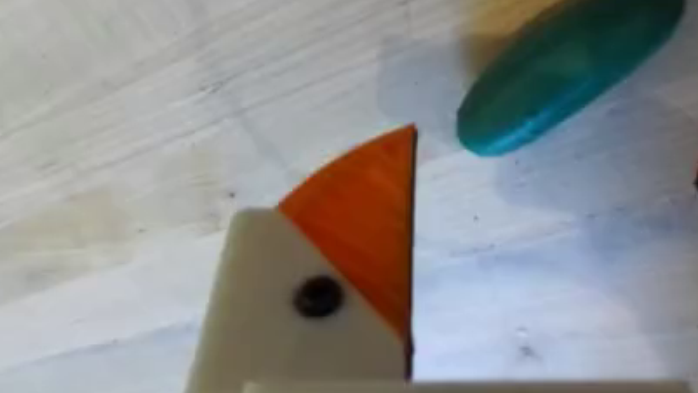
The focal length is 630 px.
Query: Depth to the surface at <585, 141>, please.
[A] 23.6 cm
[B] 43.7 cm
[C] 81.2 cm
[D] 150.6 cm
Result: A
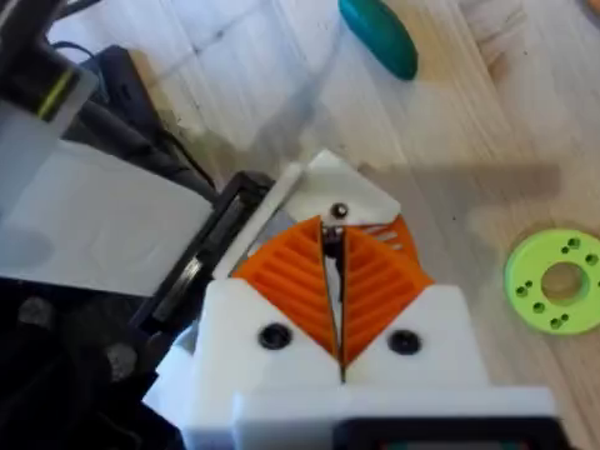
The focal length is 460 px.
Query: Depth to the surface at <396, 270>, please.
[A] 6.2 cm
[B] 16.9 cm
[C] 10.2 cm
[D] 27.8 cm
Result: B
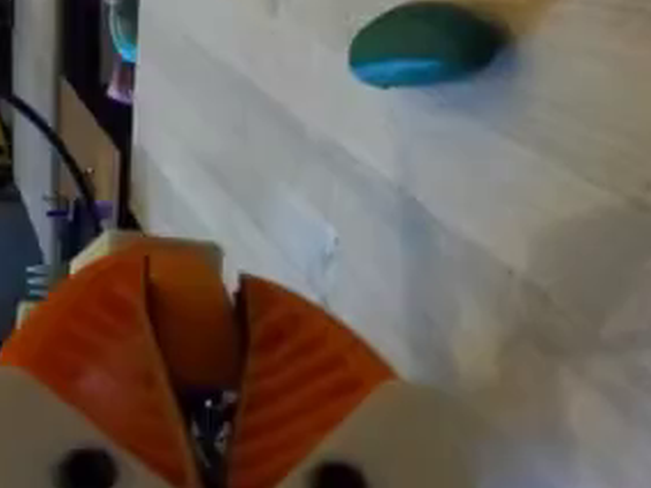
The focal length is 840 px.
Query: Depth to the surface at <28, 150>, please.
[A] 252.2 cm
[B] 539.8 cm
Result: A
